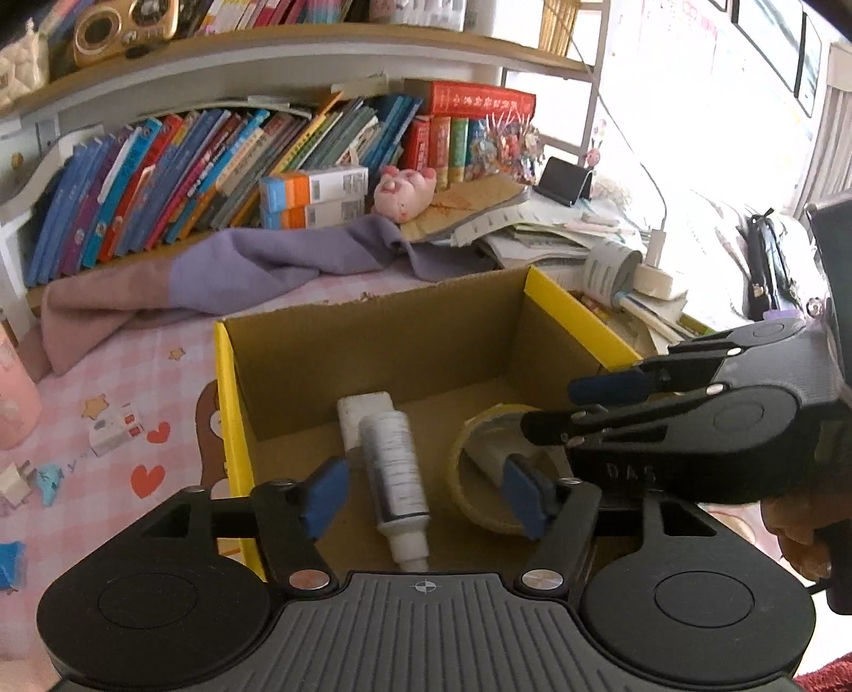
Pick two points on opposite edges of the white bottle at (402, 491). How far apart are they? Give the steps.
Real span ≈ 3.2 cm
Edges: (373, 497), (423, 488)
Span in pixels = √((423 − 373)² + (497 − 488)²) = 51 px
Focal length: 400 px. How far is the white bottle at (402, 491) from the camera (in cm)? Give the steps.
Depth = focal length × real span / span in pixels = 400 × 3.2 / 51 = 25.1 cm
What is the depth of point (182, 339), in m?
0.39
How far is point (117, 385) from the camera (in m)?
0.32
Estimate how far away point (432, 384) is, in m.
0.34
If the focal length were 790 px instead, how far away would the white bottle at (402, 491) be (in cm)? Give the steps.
Depth = focal length × real span / span in pixels = 790 × 3.2 / 51 = 49.6 cm
